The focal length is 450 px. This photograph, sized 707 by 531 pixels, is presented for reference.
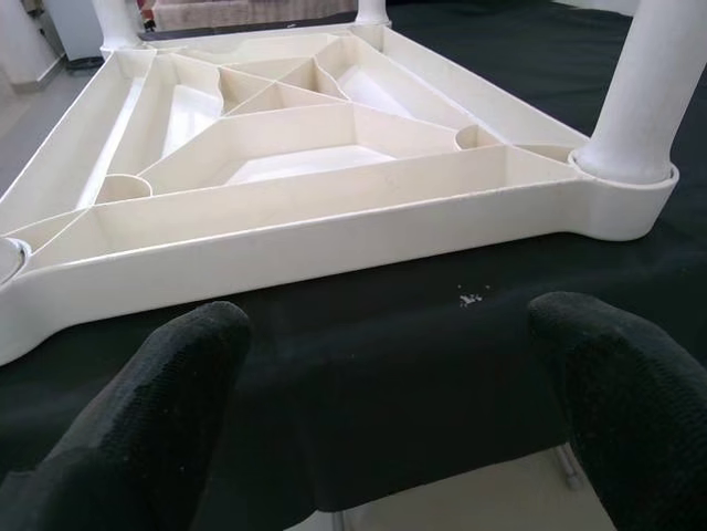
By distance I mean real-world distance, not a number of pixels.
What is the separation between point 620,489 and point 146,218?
0.744 feet

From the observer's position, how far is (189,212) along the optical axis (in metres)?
0.232

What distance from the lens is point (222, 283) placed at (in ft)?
0.679

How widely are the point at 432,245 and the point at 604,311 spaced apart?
14.5 centimetres

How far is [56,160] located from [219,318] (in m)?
0.270

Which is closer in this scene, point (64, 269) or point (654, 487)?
point (654, 487)

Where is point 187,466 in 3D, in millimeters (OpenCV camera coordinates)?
(-27, 31, 68)

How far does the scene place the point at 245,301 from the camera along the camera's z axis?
214mm

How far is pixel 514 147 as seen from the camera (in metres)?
0.268

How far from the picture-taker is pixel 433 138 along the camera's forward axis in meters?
0.315

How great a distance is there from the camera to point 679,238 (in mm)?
244

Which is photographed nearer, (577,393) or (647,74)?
(577,393)

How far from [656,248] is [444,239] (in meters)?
0.115

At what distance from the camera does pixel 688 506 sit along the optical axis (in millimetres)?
62

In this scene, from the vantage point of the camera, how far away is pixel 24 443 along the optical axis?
168 mm

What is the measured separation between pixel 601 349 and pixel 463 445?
16.3 cm

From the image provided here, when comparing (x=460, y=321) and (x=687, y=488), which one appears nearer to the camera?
(x=687, y=488)

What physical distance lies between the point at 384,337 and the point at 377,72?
0.385 m

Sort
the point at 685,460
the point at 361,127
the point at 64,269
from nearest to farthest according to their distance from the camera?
the point at 685,460 → the point at 64,269 → the point at 361,127

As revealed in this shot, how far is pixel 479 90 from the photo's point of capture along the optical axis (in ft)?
1.184

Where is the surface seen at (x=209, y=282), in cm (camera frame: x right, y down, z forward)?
(-7.0, 0.9, 20.4)

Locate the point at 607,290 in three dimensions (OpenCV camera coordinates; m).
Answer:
(0.120, 0.013, 0.220)

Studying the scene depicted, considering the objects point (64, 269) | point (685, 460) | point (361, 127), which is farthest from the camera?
point (361, 127)
